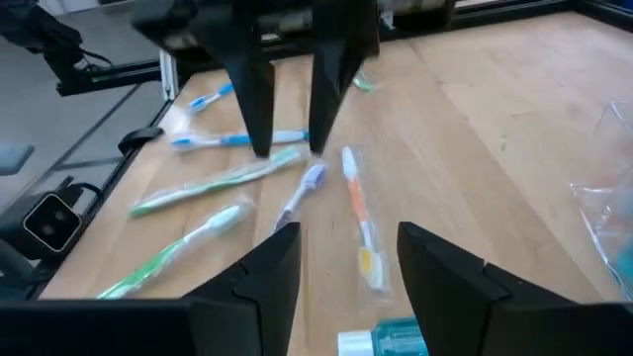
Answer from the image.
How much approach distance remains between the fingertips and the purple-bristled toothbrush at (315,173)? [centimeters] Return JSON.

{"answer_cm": 20}

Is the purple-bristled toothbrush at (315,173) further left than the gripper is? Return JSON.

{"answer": true}

